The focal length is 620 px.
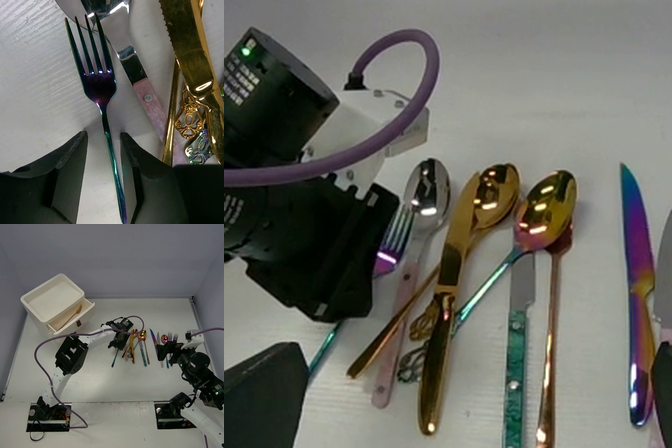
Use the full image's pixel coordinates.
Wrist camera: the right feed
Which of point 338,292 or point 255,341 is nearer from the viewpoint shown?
point 338,292

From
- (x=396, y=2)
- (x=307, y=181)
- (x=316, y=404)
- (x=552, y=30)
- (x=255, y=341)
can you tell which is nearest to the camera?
(x=307, y=181)

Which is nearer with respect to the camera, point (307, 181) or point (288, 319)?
point (307, 181)

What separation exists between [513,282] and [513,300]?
0.055 ft

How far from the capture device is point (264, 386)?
12.2 centimetres

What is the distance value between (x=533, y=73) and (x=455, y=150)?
109 millimetres

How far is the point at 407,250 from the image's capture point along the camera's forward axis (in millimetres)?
509

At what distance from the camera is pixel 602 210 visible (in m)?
0.484

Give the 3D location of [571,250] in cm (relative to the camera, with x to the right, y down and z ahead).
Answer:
(9.5, 2.1, 47.1)

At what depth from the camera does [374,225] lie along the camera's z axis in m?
0.413

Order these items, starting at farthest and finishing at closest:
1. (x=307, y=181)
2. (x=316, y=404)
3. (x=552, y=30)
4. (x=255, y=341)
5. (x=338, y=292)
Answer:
(x=552, y=30), (x=255, y=341), (x=316, y=404), (x=338, y=292), (x=307, y=181)

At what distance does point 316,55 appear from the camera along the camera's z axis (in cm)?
68.0

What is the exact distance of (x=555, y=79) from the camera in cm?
57.4

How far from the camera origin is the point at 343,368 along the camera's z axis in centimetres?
46.5

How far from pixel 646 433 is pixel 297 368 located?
30.6cm

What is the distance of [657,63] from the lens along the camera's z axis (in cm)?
55.4

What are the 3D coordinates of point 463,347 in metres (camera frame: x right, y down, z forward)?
(0.012, 0.091, 0.449)

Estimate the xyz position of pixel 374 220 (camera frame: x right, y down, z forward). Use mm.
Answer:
(-48, -1, 411)

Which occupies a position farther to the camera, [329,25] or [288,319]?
[329,25]

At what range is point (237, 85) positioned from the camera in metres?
0.289

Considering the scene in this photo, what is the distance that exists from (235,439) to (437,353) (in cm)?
34.2

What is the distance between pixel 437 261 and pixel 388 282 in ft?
0.140

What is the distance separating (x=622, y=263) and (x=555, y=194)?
72 millimetres
